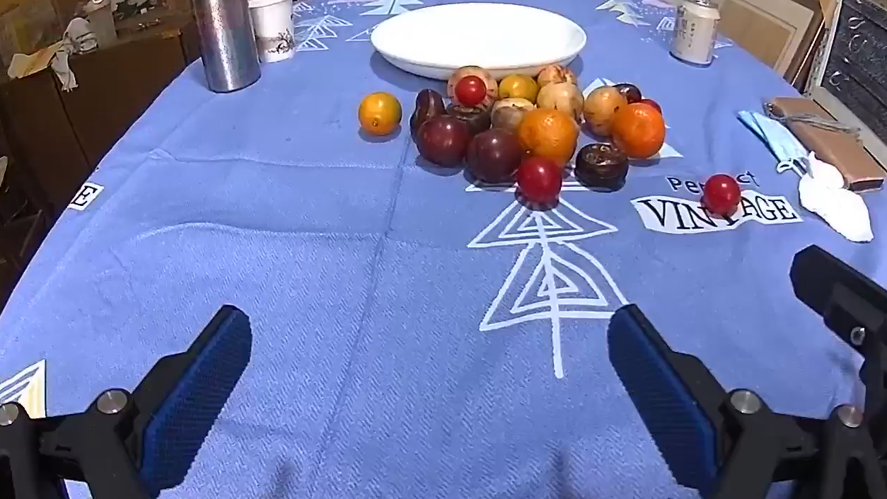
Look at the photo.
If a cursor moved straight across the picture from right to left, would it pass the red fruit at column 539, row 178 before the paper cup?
Yes

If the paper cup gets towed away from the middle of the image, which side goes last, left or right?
Right

